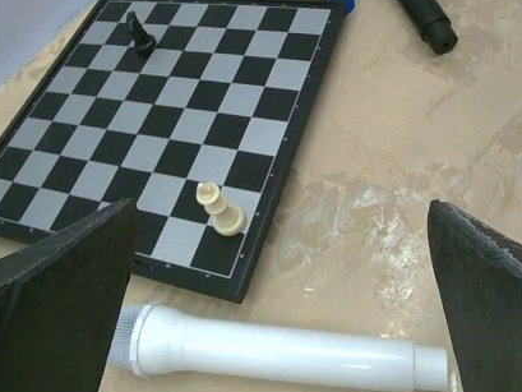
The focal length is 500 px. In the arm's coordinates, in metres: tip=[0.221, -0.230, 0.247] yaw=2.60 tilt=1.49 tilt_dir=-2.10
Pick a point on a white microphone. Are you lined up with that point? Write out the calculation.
White microphone: pixel (156, 341)
Going straight down, the gripper lands at: (370, 362)
Offset right in the image: about -0.139 m
Offset up in the image: about 0.017 m
Image right, in the arm's axes = (cos(yaw), sin(yaw)) = (cos(2.60), sin(2.60)) = (-0.857, 0.516)
Image up, in the arm's axes = (-sin(yaw), cos(yaw)) = (-0.516, -0.857)
Move = offset right * image right + offset up * image up = -0.139 * (-0.857, 0.516) + 0.017 * (-0.516, -0.857) = (0.110, -0.086) m
Goal = tip + move = (0.221, -0.230) + (0.110, -0.086) = (0.331, -0.316) m
Distance to move = sqrt(0.110^2 + (-0.086)^2) = 0.140 m
Lined up (within 0.02 m)? 0.140 >= 0.02, so no
